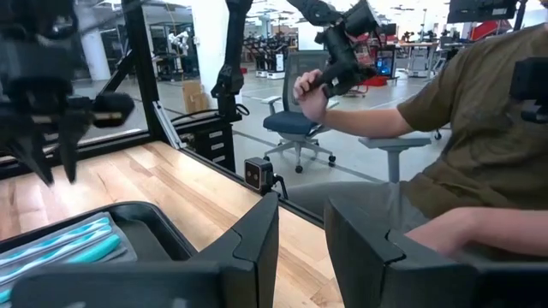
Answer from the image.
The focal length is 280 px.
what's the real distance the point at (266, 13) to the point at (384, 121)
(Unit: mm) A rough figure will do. 3986 mm
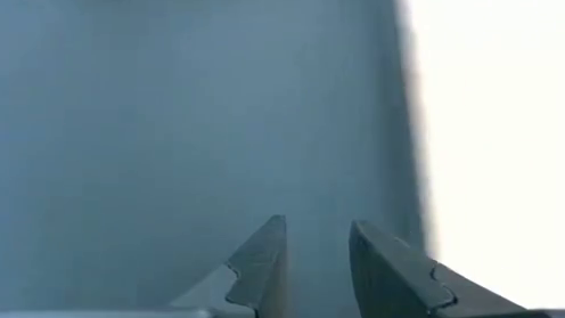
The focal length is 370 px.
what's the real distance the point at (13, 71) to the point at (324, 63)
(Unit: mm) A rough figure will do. 243 mm
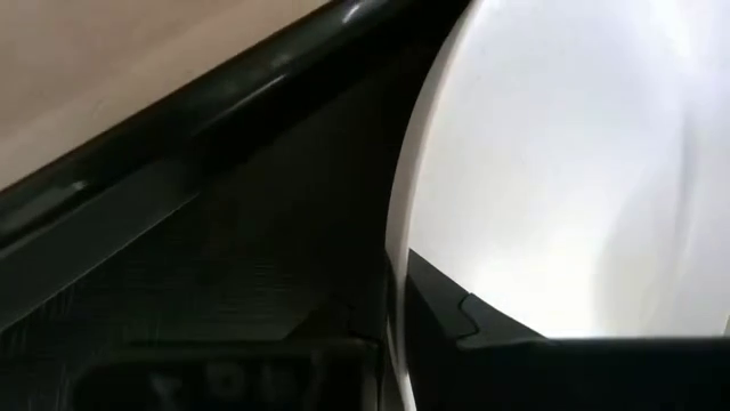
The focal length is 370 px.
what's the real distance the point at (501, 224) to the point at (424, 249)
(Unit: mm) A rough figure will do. 35 mm
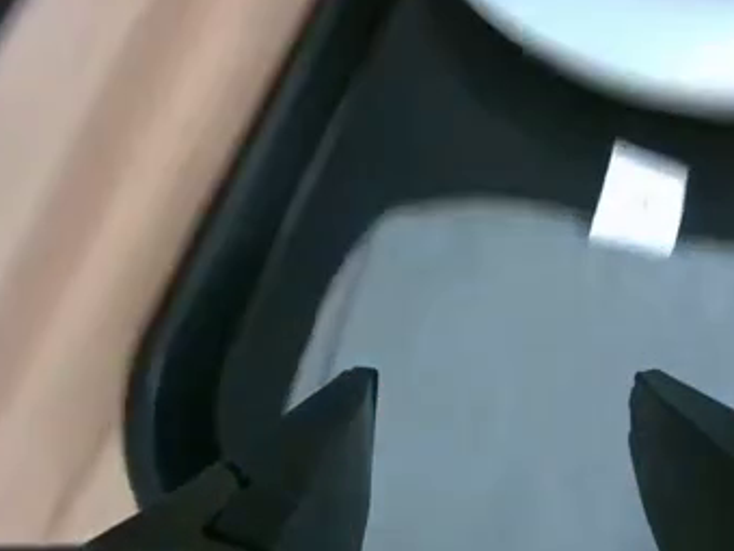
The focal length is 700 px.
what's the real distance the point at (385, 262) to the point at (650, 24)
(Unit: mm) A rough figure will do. 135 mm
